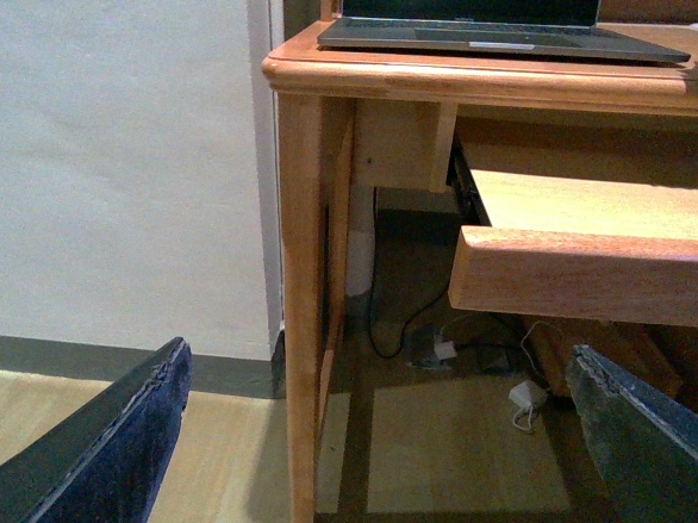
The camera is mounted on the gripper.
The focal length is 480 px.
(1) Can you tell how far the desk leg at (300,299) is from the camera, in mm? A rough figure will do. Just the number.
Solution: 496
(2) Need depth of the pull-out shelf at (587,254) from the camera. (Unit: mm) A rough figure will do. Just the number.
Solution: 252
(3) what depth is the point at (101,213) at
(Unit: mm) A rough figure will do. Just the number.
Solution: 773
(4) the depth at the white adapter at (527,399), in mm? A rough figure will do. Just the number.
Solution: 1004
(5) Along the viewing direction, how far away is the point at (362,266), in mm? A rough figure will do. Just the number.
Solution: 1063
